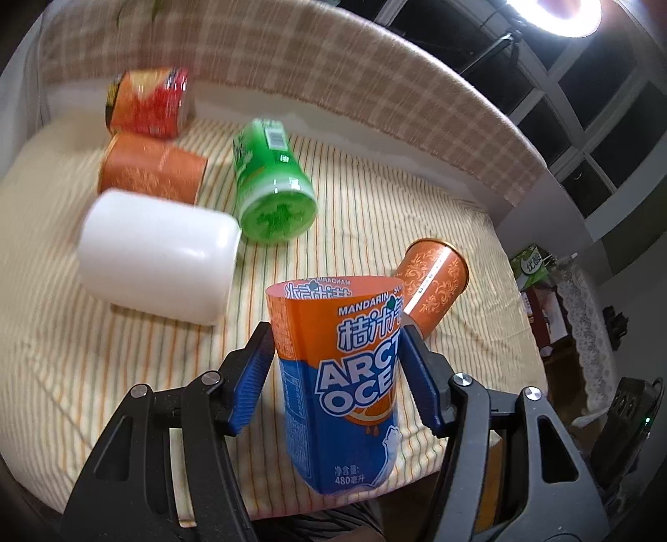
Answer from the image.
From the viewpoint of this photo, the green cup at (271, 188) is 174 mm away.
Seen from the camera, the white cup at (154, 254) lies at a depth of 110 mm.
The red-orange cup at (150, 104) has a depth from the camera of 177 mm.
The camera is separated from point (204, 134) by 261 mm.
The estimated depth of the orange-and-blue Arctic Ocean cup at (342, 392) from the camera is 82 mm.
The actual distance between the red-orange cup at (150, 104) and the white cup at (154, 254) is close to 201 mm.
